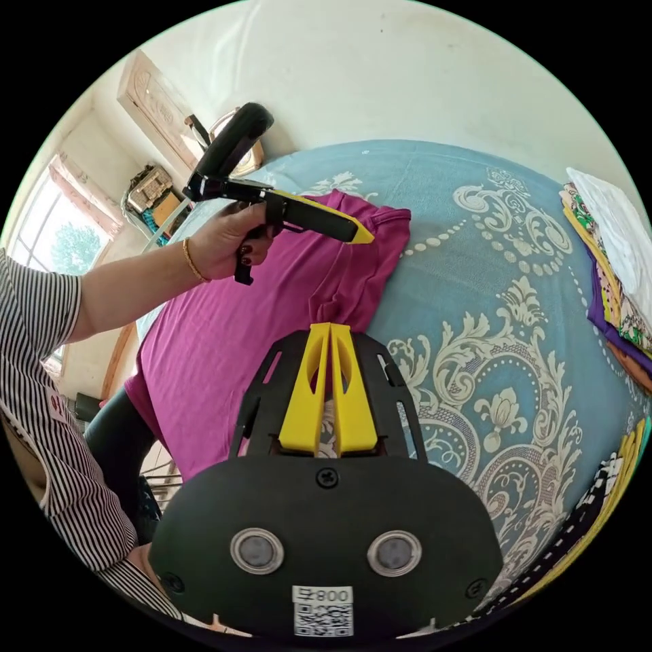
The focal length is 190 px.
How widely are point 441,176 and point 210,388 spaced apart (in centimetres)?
65.6

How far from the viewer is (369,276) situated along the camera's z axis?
0.25 metres

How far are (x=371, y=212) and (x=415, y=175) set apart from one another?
19.8 centimetres

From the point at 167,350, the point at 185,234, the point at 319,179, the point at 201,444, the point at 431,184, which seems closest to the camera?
the point at 201,444

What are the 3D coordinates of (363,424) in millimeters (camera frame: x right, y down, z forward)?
(13, 35, 65)

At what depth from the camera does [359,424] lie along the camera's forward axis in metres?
0.07

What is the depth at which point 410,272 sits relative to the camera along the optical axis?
0.25 m

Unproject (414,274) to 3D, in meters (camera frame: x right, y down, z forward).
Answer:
(0.121, -0.080, 0.243)

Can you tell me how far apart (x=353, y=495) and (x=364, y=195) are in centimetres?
47.8

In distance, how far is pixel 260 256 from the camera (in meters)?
0.21

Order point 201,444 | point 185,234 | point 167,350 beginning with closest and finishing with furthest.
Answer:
1. point 201,444
2. point 167,350
3. point 185,234

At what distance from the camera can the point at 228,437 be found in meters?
0.23

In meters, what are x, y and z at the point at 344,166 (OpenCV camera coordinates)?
(0.051, -0.508, 0.455)

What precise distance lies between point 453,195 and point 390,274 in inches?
10.01

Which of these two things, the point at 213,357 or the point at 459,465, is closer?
the point at 459,465

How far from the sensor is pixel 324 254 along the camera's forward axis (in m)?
0.31

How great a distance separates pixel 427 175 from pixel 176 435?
0.78m

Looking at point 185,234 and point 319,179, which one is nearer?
point 319,179

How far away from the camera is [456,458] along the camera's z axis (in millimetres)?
141

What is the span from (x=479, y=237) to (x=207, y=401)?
524 mm

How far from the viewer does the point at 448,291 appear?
214mm

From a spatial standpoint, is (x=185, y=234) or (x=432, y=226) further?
(x=185, y=234)

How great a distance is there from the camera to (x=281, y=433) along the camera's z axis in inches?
2.41
